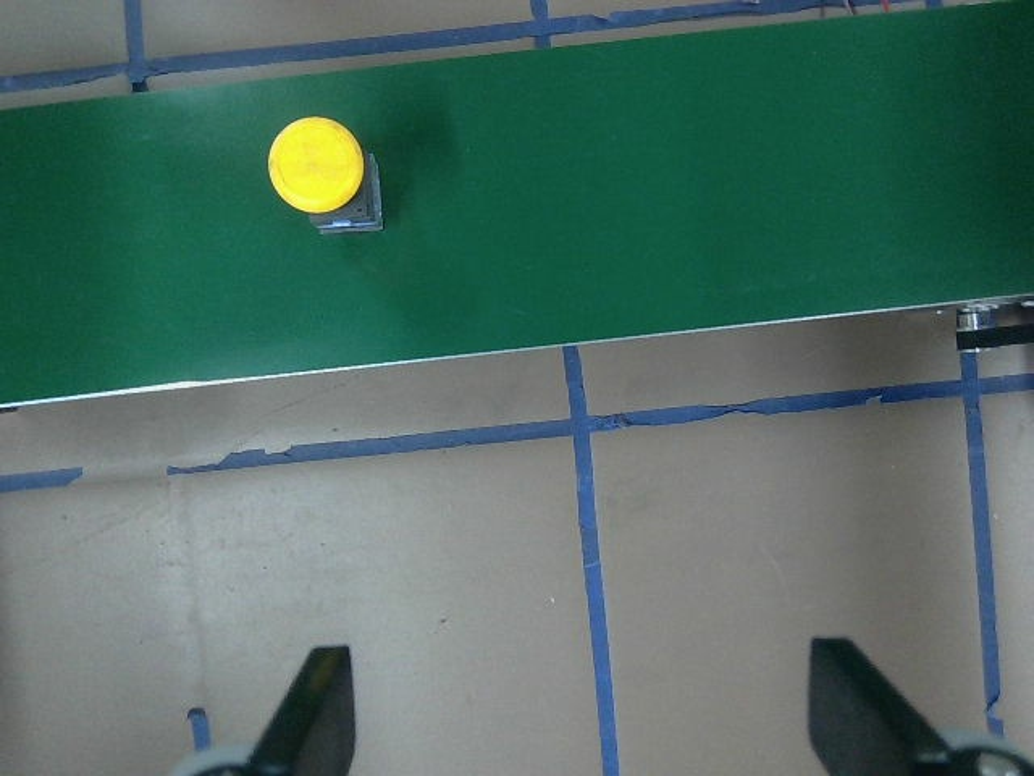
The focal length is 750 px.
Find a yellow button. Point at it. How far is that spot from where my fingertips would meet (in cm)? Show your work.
Where the fingertips would meet: pixel (575, 658), depth ≈ 16.0 cm
Yellow button: pixel (317, 165), depth ≈ 32.1 cm
Ahead = object depth - fingertip depth = 32.1 - 16.0 = 16.1 cm
Right of the fingertips ≈ -9.8 cm
Down from the fingertips ≈ -15.3 cm
Distance = sqrt(ahead^2 + right^2 + down^2) = sqrt(16.1^2 + (-9.8)^2 + (-15.3)^2) = 24.3 cm
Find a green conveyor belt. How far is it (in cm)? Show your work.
Position in the image: (816, 168)
Edges: (501, 56), (532, 345)
Span in pixels = sqrt((532 - 501)^2 + (345 - 56)^2) = 291 px
Physical span ≈ 14.8 cm
Distance = focal length * physical span / span in pixels = 750 * 14.8 / 291 = 38.1 cm
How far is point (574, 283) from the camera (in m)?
0.380
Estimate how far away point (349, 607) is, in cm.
45.6
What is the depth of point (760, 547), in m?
0.457
